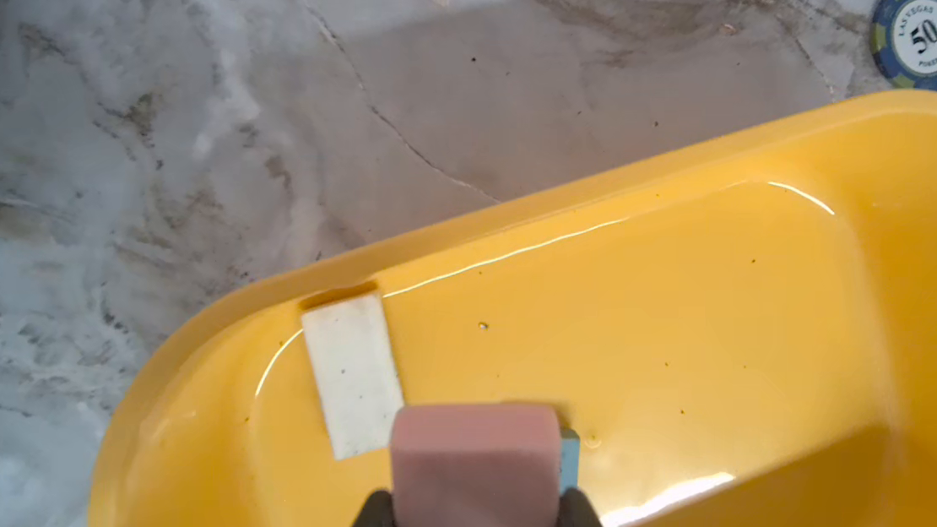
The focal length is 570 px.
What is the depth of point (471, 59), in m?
0.190
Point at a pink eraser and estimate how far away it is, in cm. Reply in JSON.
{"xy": [474, 460], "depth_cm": 7.7}
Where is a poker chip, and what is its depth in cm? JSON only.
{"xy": [922, 34], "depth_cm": 20.7}
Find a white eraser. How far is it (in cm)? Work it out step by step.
Position in the image: (352, 376)
Edges: (315, 383), (394, 362)
Size in pixels = sqrt((394 - 315)^2 + (383 - 362)^2) = 82 px
Physical size: about 2.4 cm
Distance = focal length * physical size / size in pixels = 570 * 2.4 / 82 = 16.7 cm
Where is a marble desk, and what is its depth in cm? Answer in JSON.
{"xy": [643, 38], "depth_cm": 19.7}
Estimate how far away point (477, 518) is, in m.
0.079
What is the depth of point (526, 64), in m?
0.192
